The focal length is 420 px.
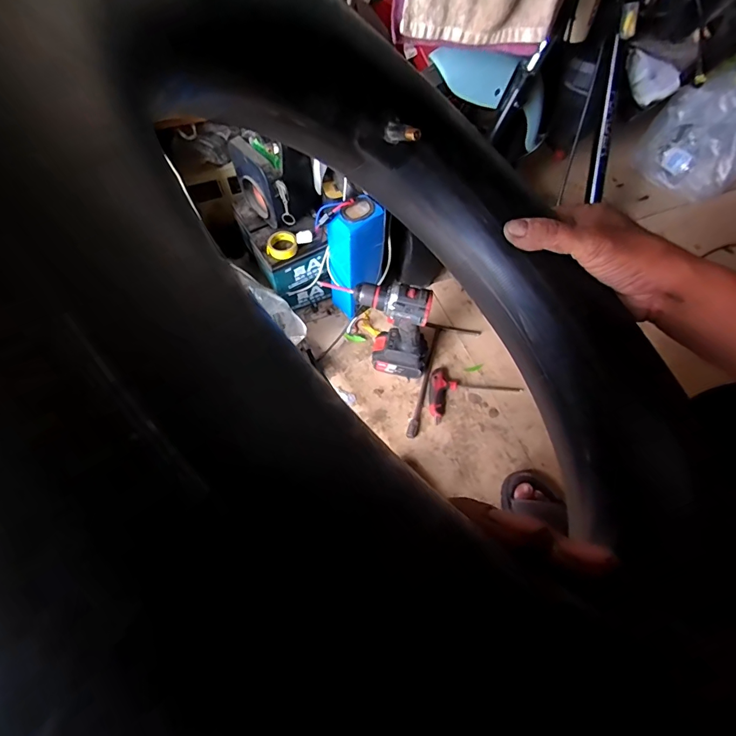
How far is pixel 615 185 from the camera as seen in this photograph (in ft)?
4.232

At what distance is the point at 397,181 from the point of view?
1.136 feet

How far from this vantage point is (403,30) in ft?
2.133

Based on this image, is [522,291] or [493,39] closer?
[522,291]

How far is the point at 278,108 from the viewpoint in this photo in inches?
10.45

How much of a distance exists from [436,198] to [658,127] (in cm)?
127.2

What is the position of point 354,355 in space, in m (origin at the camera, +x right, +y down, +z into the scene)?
(-0.031, -0.029, 0.945)

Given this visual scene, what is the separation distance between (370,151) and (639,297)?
24.7cm

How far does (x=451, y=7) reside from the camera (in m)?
0.647

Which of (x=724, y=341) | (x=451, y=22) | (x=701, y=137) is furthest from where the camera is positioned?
(x=701, y=137)

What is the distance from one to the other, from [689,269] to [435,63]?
2.407ft

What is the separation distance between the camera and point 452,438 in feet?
2.846

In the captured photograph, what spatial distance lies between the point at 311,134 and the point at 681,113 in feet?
4.347

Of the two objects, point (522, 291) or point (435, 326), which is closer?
point (522, 291)

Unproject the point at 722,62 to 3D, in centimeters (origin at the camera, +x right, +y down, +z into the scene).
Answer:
(99.2, -85.6, 117.4)

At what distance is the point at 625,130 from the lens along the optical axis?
1.213 m

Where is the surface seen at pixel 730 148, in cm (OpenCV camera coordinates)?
(103.0, -62.4, 119.3)

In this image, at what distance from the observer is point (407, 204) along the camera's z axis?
36.7cm

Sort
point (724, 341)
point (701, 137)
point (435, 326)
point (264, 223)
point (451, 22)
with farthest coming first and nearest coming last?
1. point (701, 137)
2. point (435, 326)
3. point (264, 223)
4. point (451, 22)
5. point (724, 341)

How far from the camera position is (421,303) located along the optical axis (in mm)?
715

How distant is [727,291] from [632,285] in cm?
5.9

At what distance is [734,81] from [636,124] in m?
0.290
